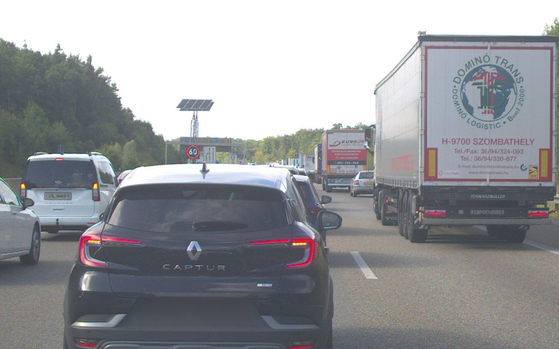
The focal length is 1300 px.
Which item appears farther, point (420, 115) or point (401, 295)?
point (420, 115)

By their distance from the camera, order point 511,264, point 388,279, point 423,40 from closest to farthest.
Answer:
1. point 388,279
2. point 511,264
3. point 423,40

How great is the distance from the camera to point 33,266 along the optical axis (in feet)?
65.5

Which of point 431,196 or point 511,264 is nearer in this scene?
point 511,264

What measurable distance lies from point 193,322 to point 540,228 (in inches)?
752

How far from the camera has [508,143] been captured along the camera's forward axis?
23.8 meters

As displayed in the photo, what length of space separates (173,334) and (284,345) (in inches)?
27.2

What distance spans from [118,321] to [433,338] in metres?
4.51

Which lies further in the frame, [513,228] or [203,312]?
[513,228]

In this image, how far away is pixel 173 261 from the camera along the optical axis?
8.01 meters

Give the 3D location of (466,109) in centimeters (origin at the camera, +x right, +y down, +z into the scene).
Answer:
(343, -118, 2385)

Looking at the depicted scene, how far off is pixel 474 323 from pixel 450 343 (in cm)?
162

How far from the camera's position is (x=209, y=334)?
7994 mm

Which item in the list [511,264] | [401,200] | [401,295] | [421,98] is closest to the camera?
[401,295]

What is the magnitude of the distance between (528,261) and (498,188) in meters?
2.50

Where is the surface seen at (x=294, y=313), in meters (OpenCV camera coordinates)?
(0.09, 0.85, 8.04)

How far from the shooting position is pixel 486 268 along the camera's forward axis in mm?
20012

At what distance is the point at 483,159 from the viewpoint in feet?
78.3

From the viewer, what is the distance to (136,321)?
26.3ft

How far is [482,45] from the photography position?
78.2 ft

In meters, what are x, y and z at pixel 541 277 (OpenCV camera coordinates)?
(3.71, 1.46, 18.40)

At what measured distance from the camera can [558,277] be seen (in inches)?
721

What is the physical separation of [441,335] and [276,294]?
4.32m
